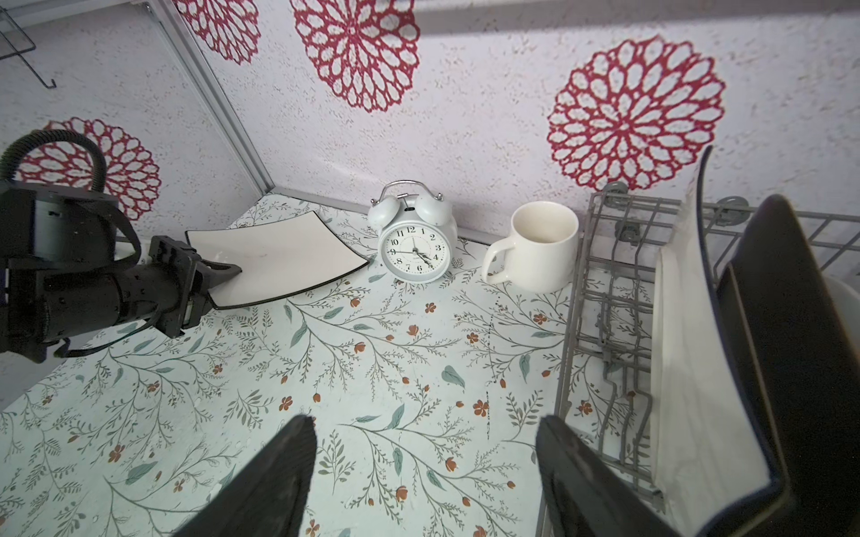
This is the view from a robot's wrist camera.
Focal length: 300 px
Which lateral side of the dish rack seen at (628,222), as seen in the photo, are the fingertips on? left
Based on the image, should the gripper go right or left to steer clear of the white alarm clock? right
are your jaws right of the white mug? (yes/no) no
